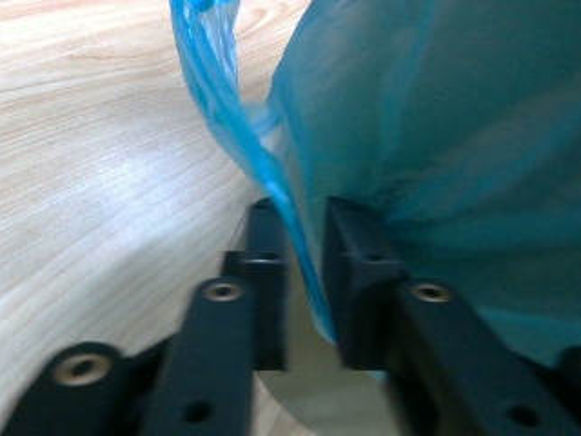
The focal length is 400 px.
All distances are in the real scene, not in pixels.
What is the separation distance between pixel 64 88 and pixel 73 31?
51mm

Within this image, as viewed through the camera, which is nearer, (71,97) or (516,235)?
(516,235)

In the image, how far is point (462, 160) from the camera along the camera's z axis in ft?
0.290

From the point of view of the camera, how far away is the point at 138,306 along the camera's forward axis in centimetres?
17.3

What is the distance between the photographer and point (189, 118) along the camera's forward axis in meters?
0.245

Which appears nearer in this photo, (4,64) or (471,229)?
(471,229)

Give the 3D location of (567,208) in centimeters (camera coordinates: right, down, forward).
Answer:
(5.3, -0.2, 7.9)

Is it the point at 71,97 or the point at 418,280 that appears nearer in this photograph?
the point at 418,280

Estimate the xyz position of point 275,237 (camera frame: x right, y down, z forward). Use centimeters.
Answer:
(-0.4, 0.4, 8.9)

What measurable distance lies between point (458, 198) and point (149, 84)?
216mm

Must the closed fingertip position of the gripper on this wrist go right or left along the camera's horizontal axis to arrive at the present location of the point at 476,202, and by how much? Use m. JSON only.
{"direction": "right", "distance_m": 0.038}

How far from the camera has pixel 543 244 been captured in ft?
0.275

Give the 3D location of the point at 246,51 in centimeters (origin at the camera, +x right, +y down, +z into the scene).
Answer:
(-3.6, -13.2, 31.0)

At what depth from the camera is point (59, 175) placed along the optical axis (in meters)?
0.187

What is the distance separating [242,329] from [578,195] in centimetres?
6.7

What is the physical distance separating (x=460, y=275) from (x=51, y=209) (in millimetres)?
173

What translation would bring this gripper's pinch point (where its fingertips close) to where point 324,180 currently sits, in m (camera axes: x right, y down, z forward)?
(0.007, -0.019, 0.008)

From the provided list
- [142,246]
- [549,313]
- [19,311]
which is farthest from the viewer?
[142,246]

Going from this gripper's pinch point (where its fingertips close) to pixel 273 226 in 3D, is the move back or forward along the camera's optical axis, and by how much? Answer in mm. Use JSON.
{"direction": "back", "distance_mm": 20}

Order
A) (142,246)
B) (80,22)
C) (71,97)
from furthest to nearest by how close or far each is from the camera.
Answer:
(80,22), (71,97), (142,246)

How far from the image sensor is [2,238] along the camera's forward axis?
0.161 m

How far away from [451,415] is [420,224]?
0.053m

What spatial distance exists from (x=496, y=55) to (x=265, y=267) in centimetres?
6.1

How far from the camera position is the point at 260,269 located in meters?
0.079

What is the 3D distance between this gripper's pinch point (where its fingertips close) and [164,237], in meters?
0.106

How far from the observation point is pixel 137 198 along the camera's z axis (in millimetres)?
200

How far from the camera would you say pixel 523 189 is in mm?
82
